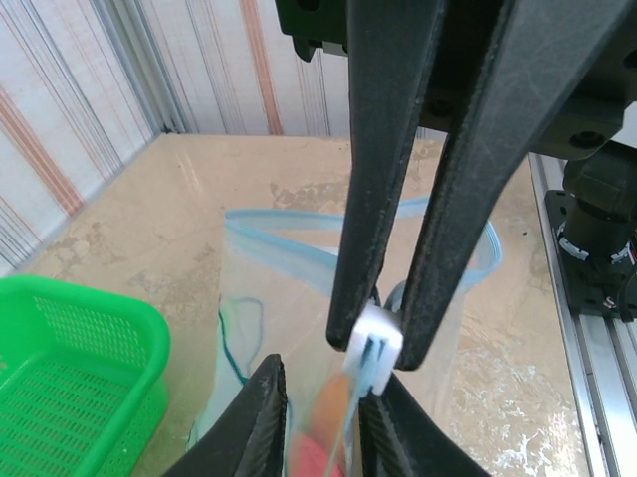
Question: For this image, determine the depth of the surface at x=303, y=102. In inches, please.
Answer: 30.4 in

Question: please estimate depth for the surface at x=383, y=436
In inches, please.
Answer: 2.5 in

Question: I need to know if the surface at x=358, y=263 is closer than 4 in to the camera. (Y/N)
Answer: Y

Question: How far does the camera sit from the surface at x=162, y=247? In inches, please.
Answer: 22.0 in

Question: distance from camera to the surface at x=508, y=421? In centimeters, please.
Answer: 33.4 cm

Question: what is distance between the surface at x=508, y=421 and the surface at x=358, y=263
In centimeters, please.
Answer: 34.9 cm

